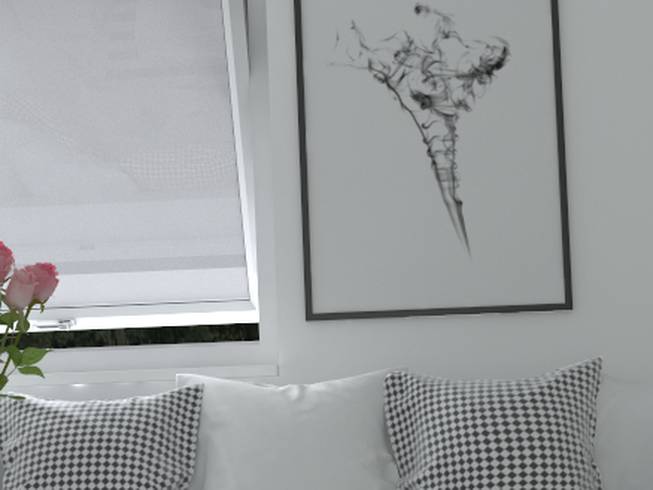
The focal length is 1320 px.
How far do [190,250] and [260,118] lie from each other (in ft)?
1.70

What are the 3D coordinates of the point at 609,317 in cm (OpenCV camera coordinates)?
(76, 20, 355)

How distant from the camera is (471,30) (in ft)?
12.0

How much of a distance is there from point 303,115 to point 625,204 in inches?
35.7

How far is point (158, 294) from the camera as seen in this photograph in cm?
414

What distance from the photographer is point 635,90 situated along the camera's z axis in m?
3.62

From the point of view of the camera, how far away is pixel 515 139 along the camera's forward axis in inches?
142

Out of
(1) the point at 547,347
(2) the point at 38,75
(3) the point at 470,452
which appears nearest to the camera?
(3) the point at 470,452

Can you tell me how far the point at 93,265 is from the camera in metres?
4.10

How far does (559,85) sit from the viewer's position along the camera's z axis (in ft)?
11.9

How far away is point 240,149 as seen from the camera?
154 inches

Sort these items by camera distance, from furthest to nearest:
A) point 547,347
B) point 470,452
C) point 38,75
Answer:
point 38,75, point 547,347, point 470,452

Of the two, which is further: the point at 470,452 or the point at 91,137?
the point at 91,137

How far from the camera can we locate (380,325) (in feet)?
11.8

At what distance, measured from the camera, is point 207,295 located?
413 cm

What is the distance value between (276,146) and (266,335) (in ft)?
1.75

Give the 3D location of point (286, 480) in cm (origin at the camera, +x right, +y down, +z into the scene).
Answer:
(-9, 54, 298)

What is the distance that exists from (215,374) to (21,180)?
949 millimetres

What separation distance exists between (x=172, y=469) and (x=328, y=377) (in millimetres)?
639

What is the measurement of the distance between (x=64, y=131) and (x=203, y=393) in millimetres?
1088

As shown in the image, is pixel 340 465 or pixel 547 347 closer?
pixel 340 465

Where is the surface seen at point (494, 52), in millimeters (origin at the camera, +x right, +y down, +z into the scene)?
(457, -522, 3644)

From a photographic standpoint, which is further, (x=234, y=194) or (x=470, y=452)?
(x=234, y=194)
